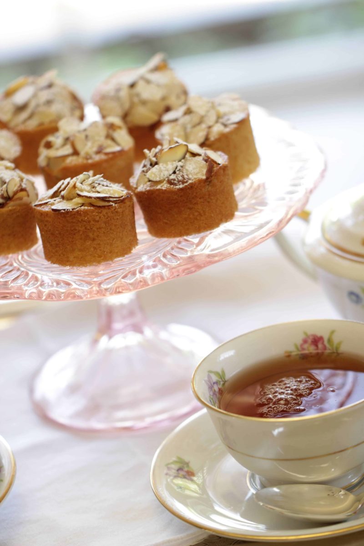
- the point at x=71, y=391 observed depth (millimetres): 660
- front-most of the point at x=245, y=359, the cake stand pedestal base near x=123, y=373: point at x=245, y=359
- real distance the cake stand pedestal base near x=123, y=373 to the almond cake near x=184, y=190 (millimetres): 132
